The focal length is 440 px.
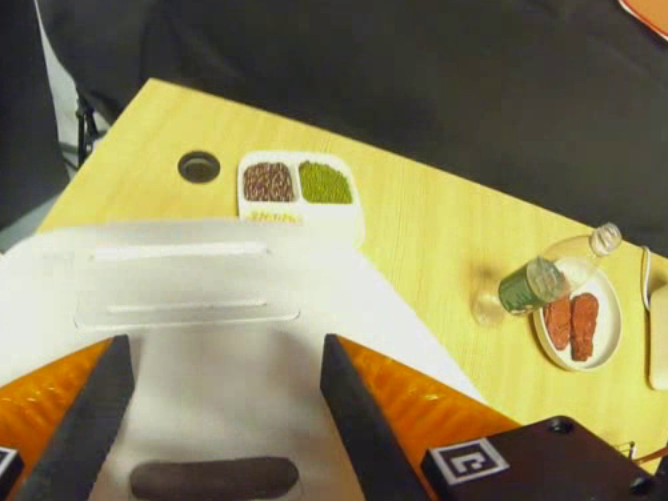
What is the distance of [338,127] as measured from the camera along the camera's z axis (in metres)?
0.672

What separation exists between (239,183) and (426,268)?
27.3 centimetres

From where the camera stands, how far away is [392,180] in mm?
613

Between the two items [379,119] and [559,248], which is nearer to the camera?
[559,248]

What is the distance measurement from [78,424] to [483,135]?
64.2cm

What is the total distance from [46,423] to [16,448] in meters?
0.015

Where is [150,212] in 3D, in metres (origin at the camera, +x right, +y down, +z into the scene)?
(-0.212, -0.047, 0.458)

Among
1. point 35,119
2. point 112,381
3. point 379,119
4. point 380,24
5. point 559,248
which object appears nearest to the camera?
point 112,381

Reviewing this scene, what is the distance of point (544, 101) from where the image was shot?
0.517 meters

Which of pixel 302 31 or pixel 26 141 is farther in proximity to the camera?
pixel 26 141

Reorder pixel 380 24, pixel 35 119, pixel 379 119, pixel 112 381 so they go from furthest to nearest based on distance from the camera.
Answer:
pixel 35 119 > pixel 379 119 > pixel 380 24 > pixel 112 381

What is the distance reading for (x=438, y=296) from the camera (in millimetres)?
537

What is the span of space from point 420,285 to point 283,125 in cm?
32.5

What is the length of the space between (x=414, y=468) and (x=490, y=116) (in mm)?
592

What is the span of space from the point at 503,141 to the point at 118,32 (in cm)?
74.6

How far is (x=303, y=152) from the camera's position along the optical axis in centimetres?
57.8

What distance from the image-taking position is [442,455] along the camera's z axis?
0.280 ft

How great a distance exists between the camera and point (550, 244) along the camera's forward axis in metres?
0.650

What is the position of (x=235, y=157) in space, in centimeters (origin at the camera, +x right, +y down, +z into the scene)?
(-13.2, -14.1, 54.9)

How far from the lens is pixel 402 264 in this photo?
1.791ft

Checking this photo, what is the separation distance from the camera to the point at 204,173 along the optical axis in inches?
20.47

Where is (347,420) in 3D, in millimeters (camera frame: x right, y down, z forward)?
(7, 64, 131)

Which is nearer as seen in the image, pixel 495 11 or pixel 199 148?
pixel 495 11
